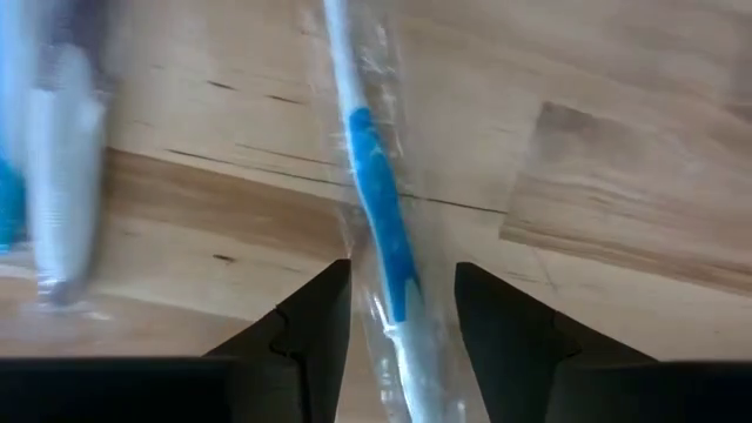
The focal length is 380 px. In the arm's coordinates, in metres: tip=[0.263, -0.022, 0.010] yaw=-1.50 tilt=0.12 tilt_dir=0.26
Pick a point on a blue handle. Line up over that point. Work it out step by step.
Blue handle: at (376, 223)
Going straight down, the gripper lands at: (413, 274)
Offset right in the picture ≈ -0.011 m
Offset up in the picture ≈ 0.016 m
Picture right, in the arm's axes = (cos(yaw), sin(yaw)) = (cos(-1.50), sin(-1.50)) = (0.071, -0.997)
Picture up, in the arm's axes = (-sin(yaw), cos(yaw)) = (0.997, 0.071)
Move = offset right × picture right + offset up × picture up = -0.011 × (0.071, -0.997) + 0.016 × (0.997, 0.071) = (0.015, 0.012) m
New position = tip + move = (0.263, -0.022) + (0.015, 0.012) = (0.278, -0.010) m
Distance to move = √(0.015² + 0.012²) = 0.019 m
Lined up before the move (within 0.02 m)? 0.019 < 0.02, so yes
